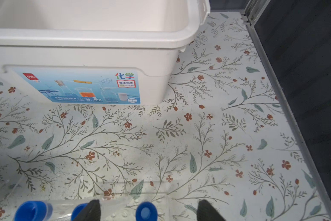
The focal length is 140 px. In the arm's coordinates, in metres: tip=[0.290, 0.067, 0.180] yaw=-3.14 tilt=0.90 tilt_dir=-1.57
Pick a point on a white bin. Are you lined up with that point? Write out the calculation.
White bin: at (62, 33)
Going straight down, the gripper lands at: (147, 207)
Offset right in the image ≈ -0.087 m
Offset up in the image ≈ 0.147 m
Image right, in the arm's axes = (cos(yaw), sin(yaw)) = (cos(-3.14), sin(-3.14)) = (-1.000, -0.002)
Image up, in the arm's axes = (-sin(yaw), cos(yaw)) = (0.002, -1.000)
Move = offset right × image right + offset up × image up = -0.087 × (-1.000, -0.002) + 0.147 × (0.002, -1.000) = (0.087, -0.147) m
Goal = tip + move = (0.290, 0.067) + (0.087, -0.147) = (0.377, -0.080) m
Length of the move = √(0.087² + (-0.147)²) = 0.171 m
Lined up (within 0.02 m)? 0.171 ≥ 0.02, so no
